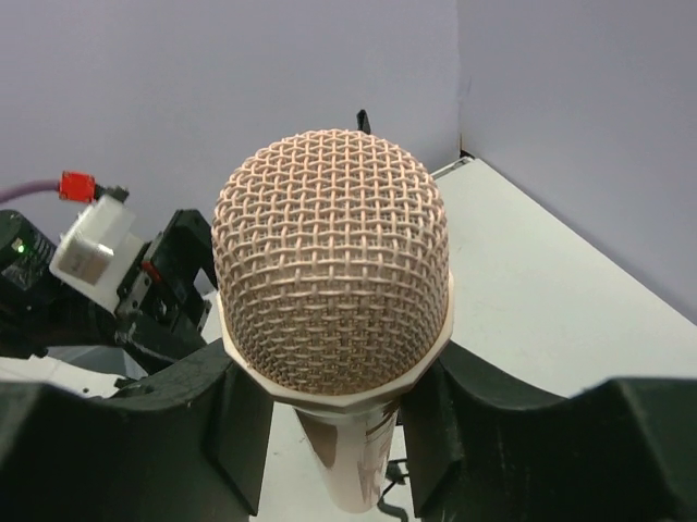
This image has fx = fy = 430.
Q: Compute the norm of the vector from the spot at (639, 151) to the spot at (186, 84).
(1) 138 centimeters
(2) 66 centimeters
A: (2) 66 centimeters
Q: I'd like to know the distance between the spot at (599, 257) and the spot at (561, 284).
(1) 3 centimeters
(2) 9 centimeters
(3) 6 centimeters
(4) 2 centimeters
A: (2) 9 centimeters
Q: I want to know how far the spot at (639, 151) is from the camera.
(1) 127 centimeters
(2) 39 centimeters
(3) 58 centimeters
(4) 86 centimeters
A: (3) 58 centimeters
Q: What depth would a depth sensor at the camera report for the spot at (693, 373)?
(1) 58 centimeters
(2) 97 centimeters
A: (1) 58 centimeters
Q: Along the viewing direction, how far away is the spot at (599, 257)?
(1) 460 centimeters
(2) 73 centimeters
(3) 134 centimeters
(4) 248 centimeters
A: (2) 73 centimeters
